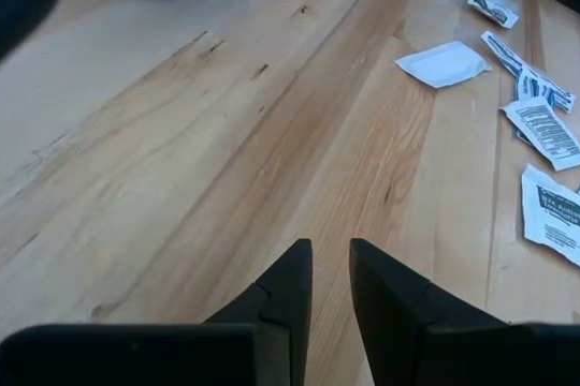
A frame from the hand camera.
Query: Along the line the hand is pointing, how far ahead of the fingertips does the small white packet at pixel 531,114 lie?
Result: 15.3 cm
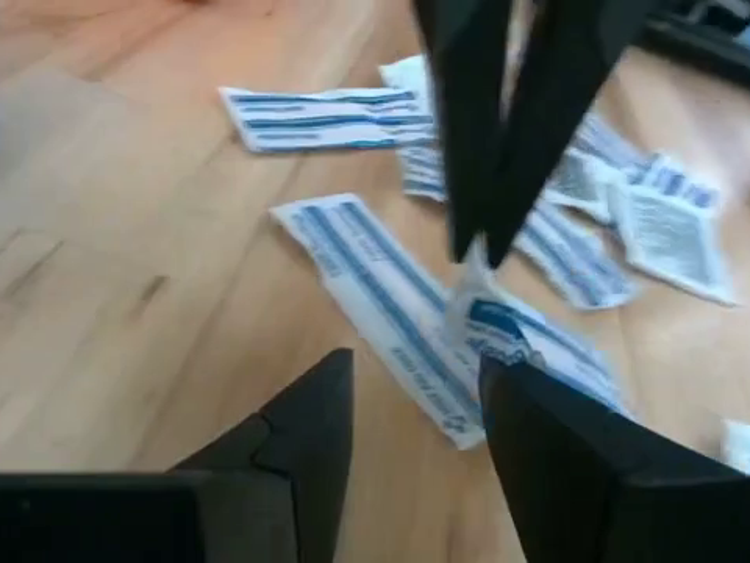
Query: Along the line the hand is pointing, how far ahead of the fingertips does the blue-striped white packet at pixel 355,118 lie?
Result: 12.1 cm
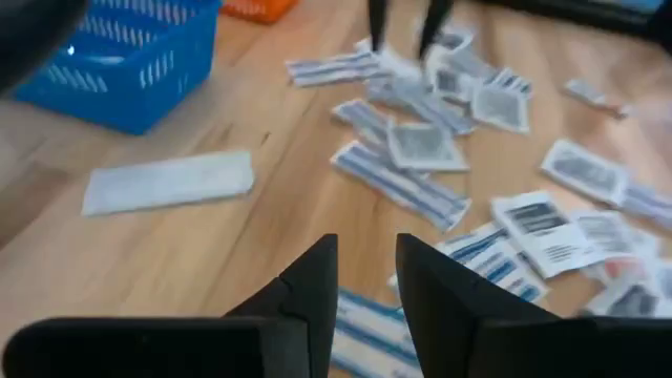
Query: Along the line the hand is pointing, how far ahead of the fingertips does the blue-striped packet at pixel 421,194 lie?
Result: 10.7 cm
